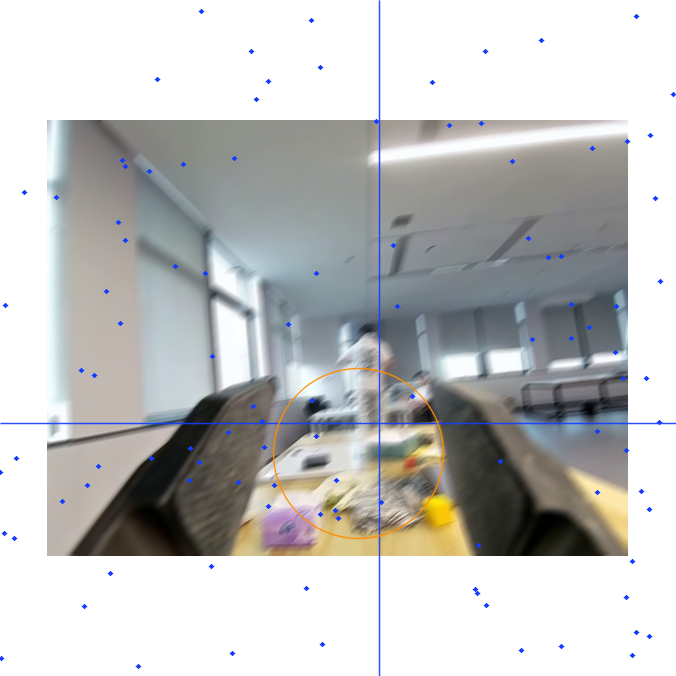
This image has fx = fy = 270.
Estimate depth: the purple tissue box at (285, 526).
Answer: 21.5 inches.
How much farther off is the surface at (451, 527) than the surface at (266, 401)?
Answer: 17.5 inches.
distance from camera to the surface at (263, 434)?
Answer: 3.3 inches.
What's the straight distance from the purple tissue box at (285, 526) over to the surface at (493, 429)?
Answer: 23.6 inches.
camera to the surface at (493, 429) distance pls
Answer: 2.4 inches.
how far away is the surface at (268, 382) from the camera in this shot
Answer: 3.5 inches.
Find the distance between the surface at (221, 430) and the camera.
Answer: 2.6 inches.
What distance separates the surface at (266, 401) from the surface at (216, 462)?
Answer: 1.0 inches.
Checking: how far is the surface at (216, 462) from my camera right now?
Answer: 2.5 inches.
